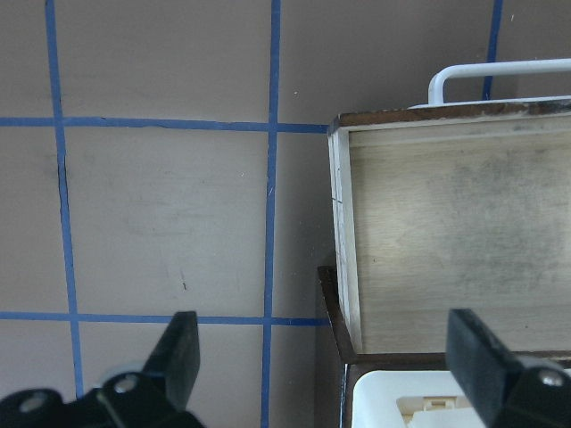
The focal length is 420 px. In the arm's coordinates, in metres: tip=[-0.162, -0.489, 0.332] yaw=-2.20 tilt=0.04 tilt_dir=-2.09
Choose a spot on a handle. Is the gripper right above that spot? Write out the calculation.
Handle: pixel (544, 66)
Going straight down, the gripper lands at: (296, 189)
Gap right in the image ~ 0.195 m
Gap up in the image ~ 0.115 m
Image right, in the arm's axes = (cos(yaw), sin(yaw)) = (cos(-2.20), sin(-2.20)) = (-0.589, -0.808)
Image up, in the arm's axes = (-sin(yaw), cos(yaw)) = (0.808, -0.589)
Move = gap right * image right + gap up * image up = 0.195 * (-0.589, -0.808) + 0.115 * (0.808, -0.589) = (-0.022, -0.225) m
New position = tip + move = (-0.162, -0.489) + (-0.022, -0.225) = (-0.184, -0.714) m
Distance to move = sqrt((-0.022)**2 + (-0.225)**2) = 0.226 m
Lined up (within 0.02 m)? 0.226 >= 0.02, so no
